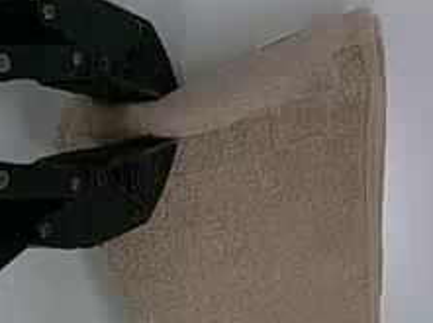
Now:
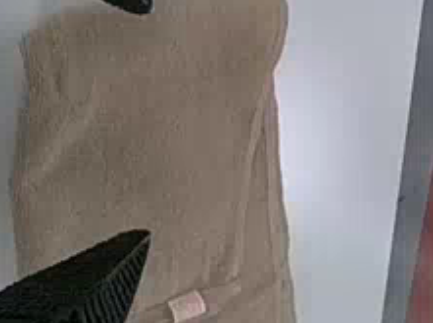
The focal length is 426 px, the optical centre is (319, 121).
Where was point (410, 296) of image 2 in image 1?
out of view
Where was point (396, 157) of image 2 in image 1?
out of view
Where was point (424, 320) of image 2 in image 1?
out of view
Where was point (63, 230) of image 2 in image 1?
out of view
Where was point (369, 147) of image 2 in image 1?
out of view
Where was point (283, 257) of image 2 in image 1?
out of view
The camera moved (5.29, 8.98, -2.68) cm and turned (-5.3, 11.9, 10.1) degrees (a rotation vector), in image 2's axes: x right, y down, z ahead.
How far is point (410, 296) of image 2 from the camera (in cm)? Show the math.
In image 1: out of view, so can't triangulate
Depth ≈ 299.3 cm
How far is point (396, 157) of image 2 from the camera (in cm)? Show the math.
In image 1: out of view, so can't triangulate
Depth ≈ 56.2 cm
